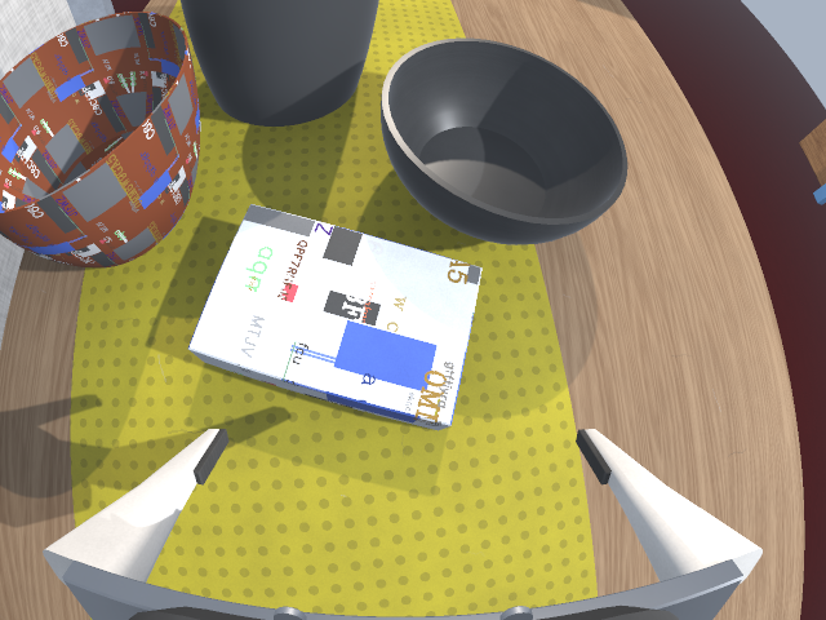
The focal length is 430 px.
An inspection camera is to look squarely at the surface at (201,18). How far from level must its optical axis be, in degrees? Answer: 1
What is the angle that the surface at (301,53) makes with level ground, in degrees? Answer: 87
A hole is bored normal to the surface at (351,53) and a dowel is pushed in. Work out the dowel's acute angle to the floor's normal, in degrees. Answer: 86
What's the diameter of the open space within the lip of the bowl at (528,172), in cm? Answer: 12.6
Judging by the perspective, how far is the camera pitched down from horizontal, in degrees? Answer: 67
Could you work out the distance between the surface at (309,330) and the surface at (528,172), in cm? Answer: 16.5
